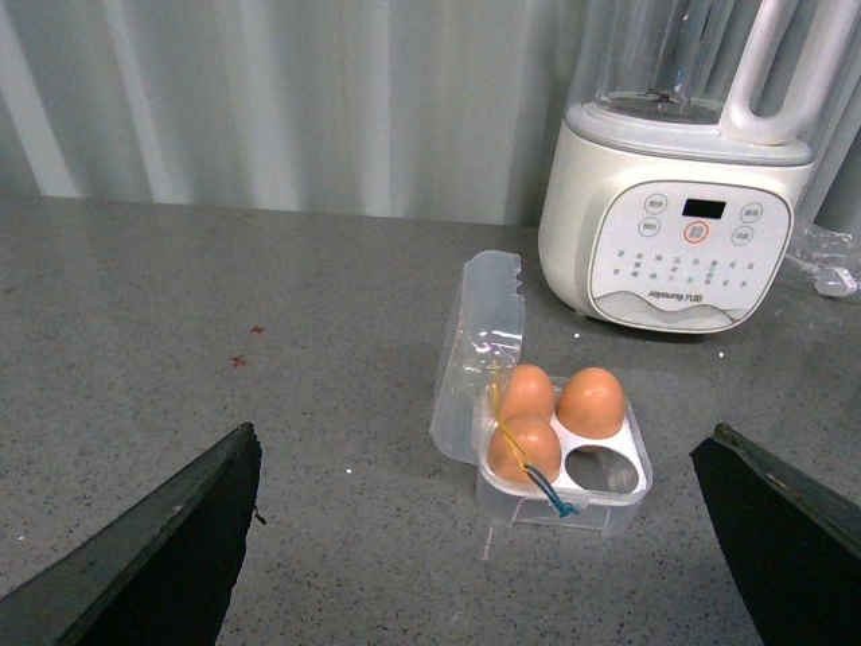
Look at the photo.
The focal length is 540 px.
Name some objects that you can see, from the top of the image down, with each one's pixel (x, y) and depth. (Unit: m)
1. white blender: [673, 193]; 0.403 m
2. clear plastic bag: [826, 263]; 0.607 m
3. brown egg: [529, 389]; 0.331 m
4. brown egg: [592, 404]; 0.323 m
5. brown egg: [532, 432]; 0.292 m
6. clear plastic egg carton: [607, 482]; 0.315 m

